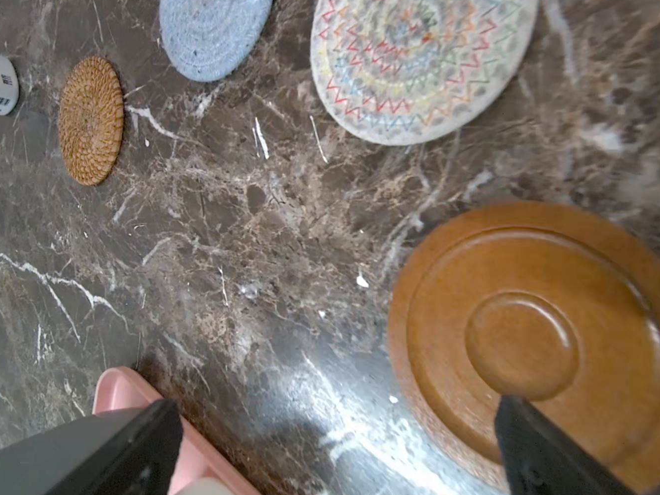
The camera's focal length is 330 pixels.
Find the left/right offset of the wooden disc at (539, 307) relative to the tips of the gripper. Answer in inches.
Right 3.2 in
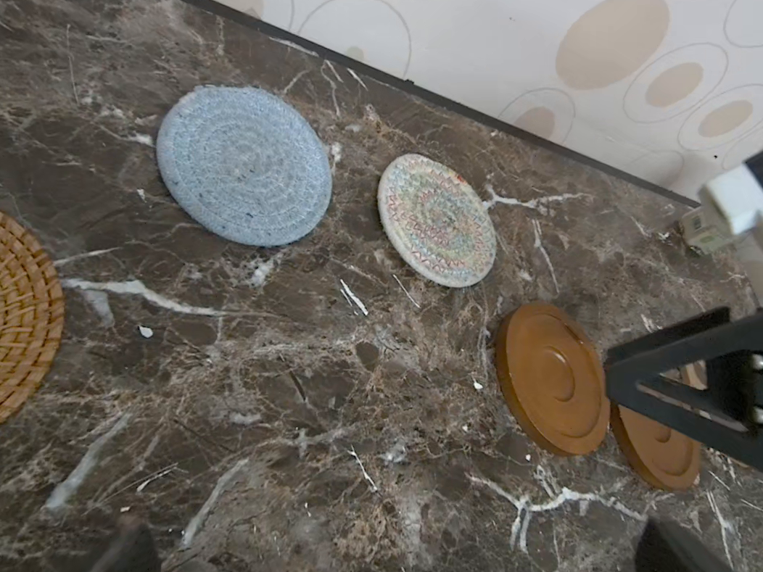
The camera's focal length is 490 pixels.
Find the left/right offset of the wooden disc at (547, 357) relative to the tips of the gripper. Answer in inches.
Right 4.6 in
